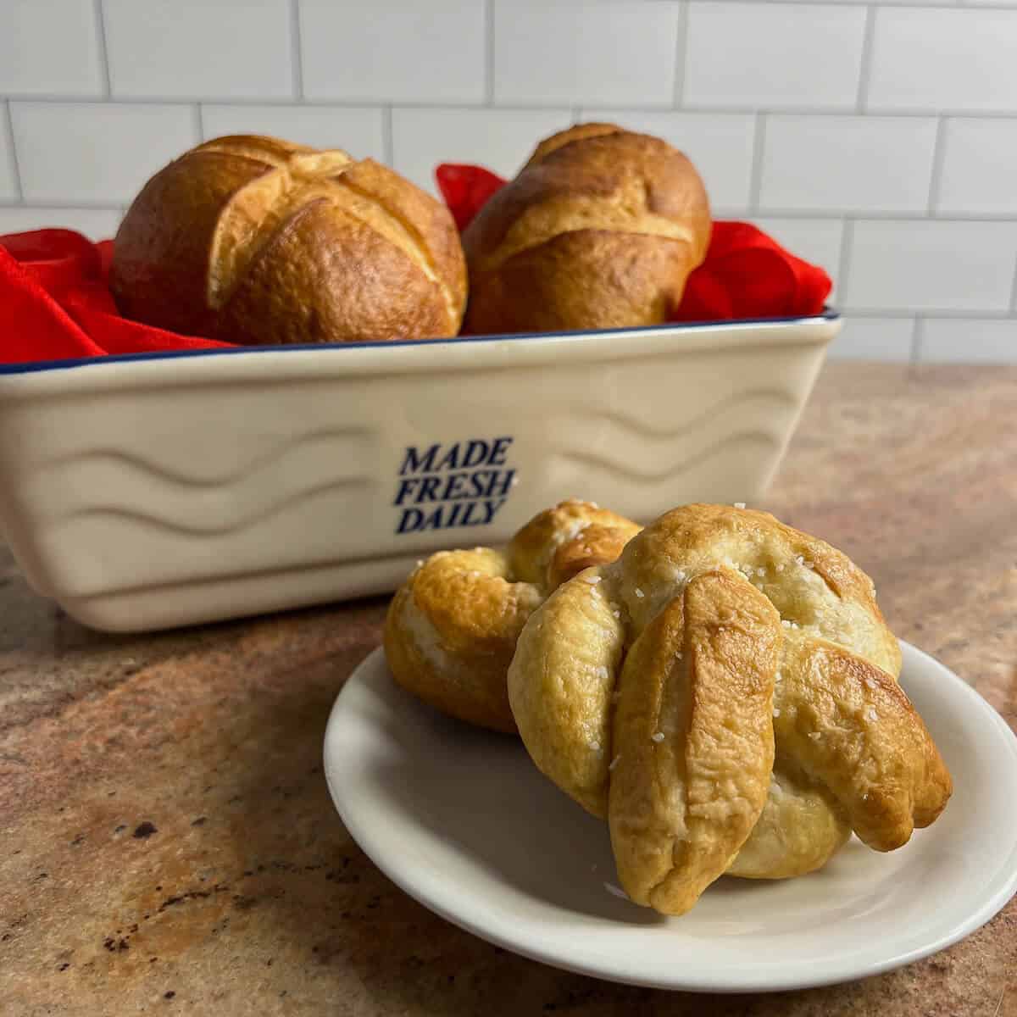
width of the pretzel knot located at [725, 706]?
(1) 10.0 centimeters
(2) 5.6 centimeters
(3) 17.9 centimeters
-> 1
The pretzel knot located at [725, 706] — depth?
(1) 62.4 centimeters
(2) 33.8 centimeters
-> 2
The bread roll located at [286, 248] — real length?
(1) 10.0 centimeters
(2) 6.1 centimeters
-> 1
